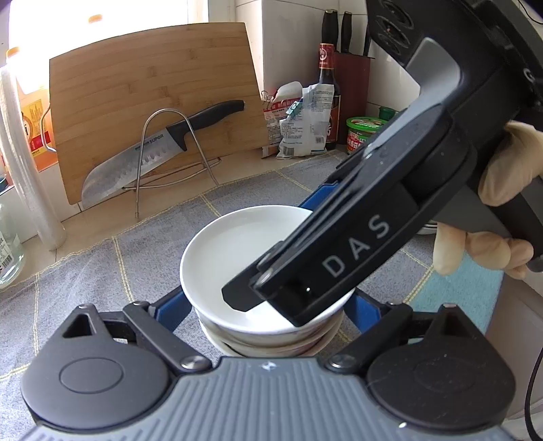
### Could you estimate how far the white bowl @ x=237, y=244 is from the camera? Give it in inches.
7.6

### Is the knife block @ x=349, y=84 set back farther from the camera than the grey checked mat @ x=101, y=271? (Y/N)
Y.

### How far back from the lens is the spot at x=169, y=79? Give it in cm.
32.7

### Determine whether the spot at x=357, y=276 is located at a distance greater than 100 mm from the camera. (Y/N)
N.

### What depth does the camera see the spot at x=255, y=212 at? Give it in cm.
19.6

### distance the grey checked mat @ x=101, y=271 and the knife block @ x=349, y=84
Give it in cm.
60.0

